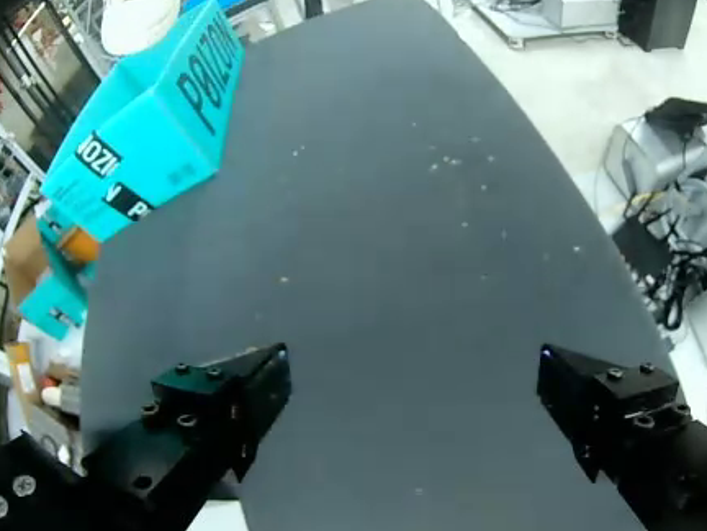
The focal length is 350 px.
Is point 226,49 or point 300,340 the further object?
point 226,49

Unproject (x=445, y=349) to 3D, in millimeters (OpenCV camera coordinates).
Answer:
(68, 65, 251)

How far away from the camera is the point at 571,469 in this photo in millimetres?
179

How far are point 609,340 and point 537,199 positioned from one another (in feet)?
0.47

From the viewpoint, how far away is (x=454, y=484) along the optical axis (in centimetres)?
20.5

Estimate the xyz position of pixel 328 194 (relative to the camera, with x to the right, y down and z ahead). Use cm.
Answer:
(-2.7, -7.3, 35.6)

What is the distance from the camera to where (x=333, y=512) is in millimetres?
221

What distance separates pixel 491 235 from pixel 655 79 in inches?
73.22

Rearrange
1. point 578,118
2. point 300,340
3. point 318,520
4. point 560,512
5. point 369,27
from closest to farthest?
point 560,512
point 318,520
point 300,340
point 369,27
point 578,118

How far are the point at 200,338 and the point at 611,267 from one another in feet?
1.28

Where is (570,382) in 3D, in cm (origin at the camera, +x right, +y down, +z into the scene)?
(5.6, 3.3, 7.6)

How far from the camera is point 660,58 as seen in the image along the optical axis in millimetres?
1114

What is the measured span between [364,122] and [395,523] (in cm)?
40.8

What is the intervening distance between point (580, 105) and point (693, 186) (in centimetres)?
80.6

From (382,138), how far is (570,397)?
1.130 ft

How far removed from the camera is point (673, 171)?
62.1 centimetres

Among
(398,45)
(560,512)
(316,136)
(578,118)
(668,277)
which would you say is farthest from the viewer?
(578,118)

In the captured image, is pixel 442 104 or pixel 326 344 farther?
pixel 442 104

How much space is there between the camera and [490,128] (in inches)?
12.89

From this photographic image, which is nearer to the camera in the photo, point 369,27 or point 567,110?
point 369,27

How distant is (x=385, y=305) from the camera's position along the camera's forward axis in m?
0.28

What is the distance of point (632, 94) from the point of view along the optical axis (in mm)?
1085

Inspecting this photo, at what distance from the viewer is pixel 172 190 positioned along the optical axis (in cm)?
44.1
